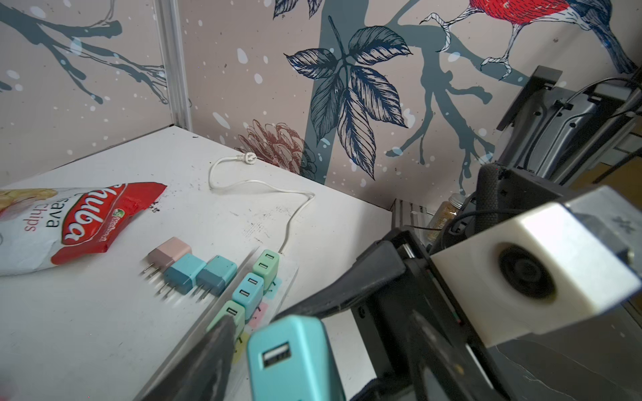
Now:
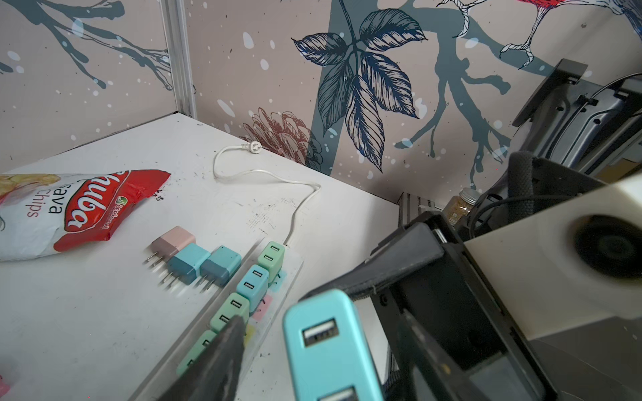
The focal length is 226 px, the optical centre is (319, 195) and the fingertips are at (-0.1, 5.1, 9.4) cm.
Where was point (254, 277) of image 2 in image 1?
[249, 285]
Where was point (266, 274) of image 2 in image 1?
[261, 281]
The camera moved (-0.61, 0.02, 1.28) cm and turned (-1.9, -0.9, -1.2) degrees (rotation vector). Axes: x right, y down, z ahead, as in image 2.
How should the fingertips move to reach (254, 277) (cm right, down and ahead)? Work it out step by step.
Same point in image 1: (249, 285)
Lens distortion: small
Corrected for the turn = (249, 285) rotated by (1.9, 0.9, 1.2) degrees = (252, 275)
Shift in x = 252 - 254 = -2 px, too small to triangulate
Depth by eye ~ 28.2 cm
Right of the camera ~ -8.1 cm
Down from the camera ~ 9.6 cm
From the fingertips = (right, down, depth) - fingertips = (-8.1, 9.6, 28.2) - (-0.1, 5.1, 9.4) = (-8.0, 4.5, 18.8) cm
Would closing now pinch that exact spot? no
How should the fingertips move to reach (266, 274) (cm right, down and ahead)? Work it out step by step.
Same point in image 1: (261, 281)
Lens distortion: small
Corrected for the turn = (261, 281) rotated by (1.9, 0.9, 1.2) degrees = (264, 271)
Shift in y = 271 - 274 = -3 px, too small to triangulate
Depth by eye ~ 29.0 cm
Right of the camera ~ -6.8 cm
Down from the camera ~ 9.5 cm
From the fingertips = (right, down, depth) - fingertips = (-6.8, 9.5, 29.0) - (-0.1, 5.1, 9.4) = (-6.7, 4.4, 19.6) cm
Would closing now pinch that exact spot? no
